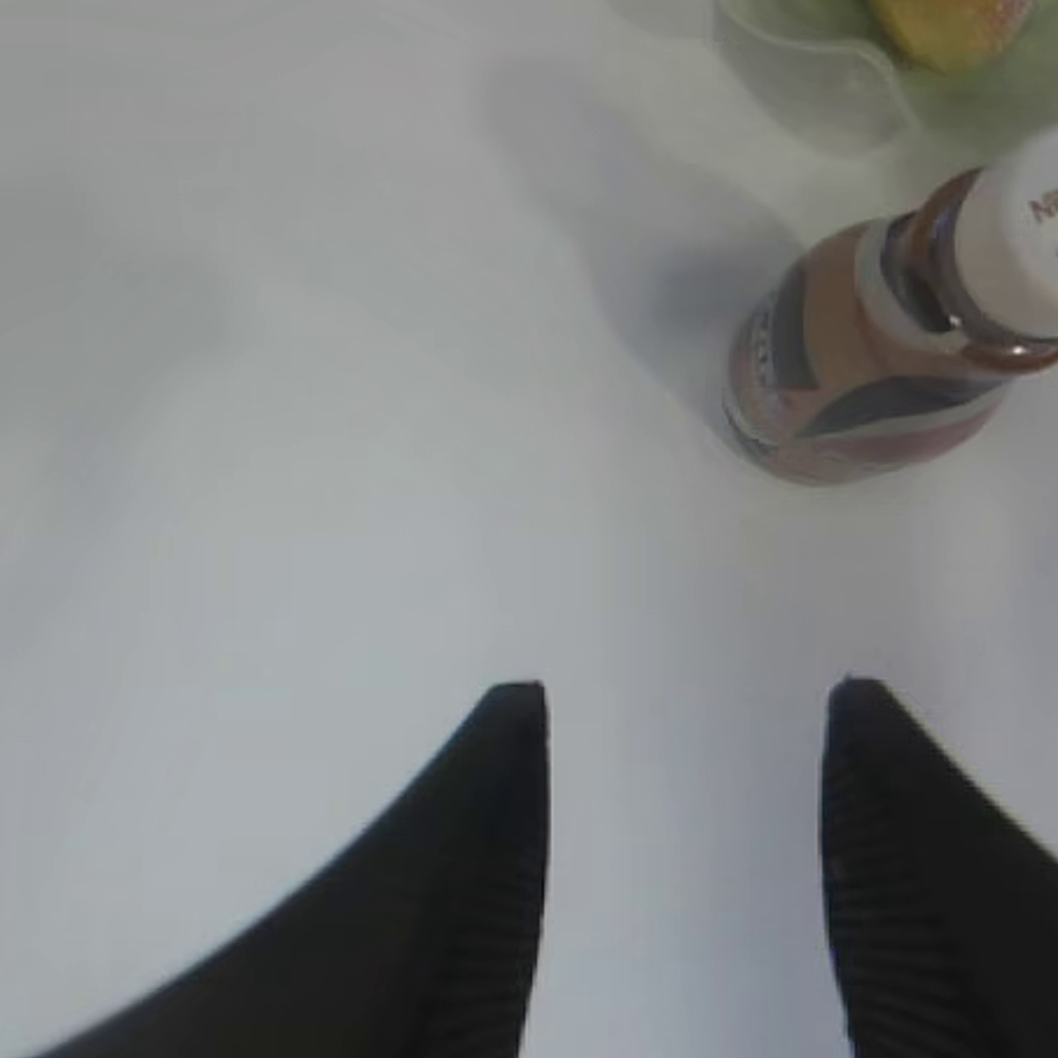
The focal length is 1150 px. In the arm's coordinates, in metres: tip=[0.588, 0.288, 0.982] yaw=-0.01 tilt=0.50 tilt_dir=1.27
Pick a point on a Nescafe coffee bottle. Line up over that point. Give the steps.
Nescafe coffee bottle: at (926, 316)
Where the gripper would land: (559, 653)
Error right in the image ≈ 0.057 m
Error up in the image ≈ 0.069 m
Image right, in the arm's axes = (cos(yaw), sin(yaw)) = (cos(-0.01), sin(-0.01)) = (1.000, -0.010)
Image up, in the arm's axes = (-sin(yaw), cos(yaw)) = (0.010, 1.000)
Move = error right × image right + error up × image up = 0.057 × (1.000, -0.010) + 0.069 × (0.010, 1.000) = (0.058, 0.068) m
New position = tip + move = (0.588, 0.288) + (0.058, 0.068) = (0.646, 0.356) m
Length of the move = √(0.058² + 0.068²) = 0.089 m
Lined up to begin with (within 0.02 m)? 0.089 ≥ 0.02, so no
